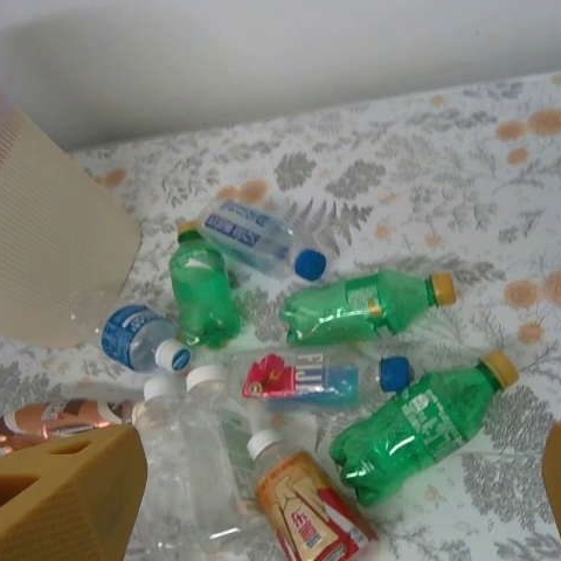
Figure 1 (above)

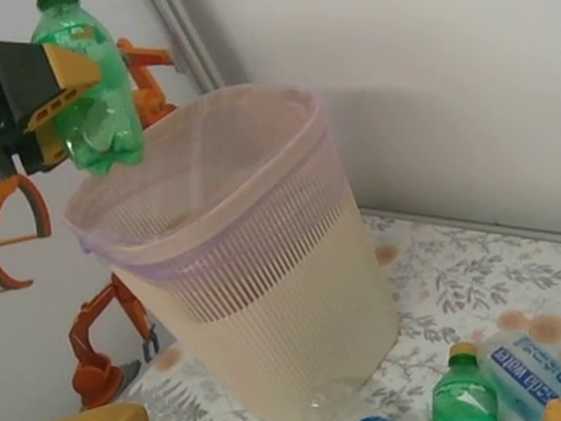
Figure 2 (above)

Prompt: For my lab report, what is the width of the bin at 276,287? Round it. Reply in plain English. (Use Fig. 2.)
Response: The bin at 276,287 is roughly 22 centimetres across.

